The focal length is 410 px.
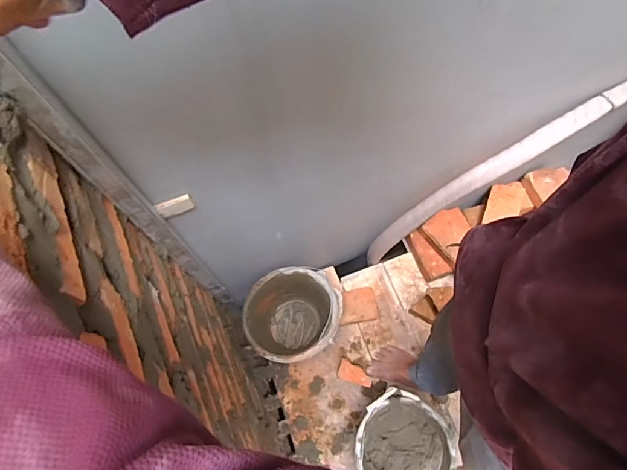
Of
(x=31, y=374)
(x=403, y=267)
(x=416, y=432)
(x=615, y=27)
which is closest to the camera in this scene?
(x=31, y=374)

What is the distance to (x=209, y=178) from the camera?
668 mm

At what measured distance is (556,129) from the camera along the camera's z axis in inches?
37.80

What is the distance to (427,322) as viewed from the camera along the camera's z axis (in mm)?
1272

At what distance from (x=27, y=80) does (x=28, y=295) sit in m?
0.266

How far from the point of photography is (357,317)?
49.58 inches

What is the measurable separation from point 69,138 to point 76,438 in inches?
15.54

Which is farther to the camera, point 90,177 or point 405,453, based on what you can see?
point 405,453

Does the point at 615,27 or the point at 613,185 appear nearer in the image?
the point at 613,185

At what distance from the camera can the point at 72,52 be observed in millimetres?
385

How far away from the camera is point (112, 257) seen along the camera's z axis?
48.6cm

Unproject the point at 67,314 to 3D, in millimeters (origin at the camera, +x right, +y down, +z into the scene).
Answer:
(-201, 65, 335)

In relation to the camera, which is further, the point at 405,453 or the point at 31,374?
the point at 405,453

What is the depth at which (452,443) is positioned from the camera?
1026 millimetres

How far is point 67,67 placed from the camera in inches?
15.47

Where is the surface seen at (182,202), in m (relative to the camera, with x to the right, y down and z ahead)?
(-0.216, -0.053, 0.673)

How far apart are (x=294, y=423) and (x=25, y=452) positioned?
1169mm

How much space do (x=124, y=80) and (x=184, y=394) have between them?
38.3 centimetres

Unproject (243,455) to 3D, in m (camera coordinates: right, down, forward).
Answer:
(-0.026, 0.082, 0.153)

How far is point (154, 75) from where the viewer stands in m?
0.452

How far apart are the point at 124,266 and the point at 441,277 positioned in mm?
1014

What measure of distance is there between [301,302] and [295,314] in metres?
0.040

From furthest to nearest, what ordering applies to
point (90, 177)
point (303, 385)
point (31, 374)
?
1. point (303, 385)
2. point (90, 177)
3. point (31, 374)
